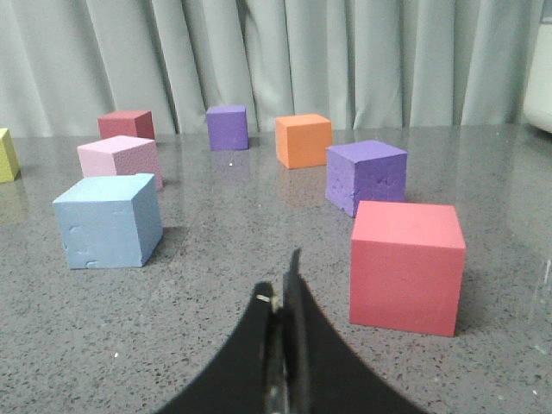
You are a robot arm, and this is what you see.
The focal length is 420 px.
Operator: Looking at the image, is the red cube seen at [409, 246] situated on the gripper's left or right? Tell me briefly.
Robot: Looks like right.
Operator: Depth of the red cube seen at [409, 246] from the viewer? Tell me briefly.
Robot: Around 24 cm.
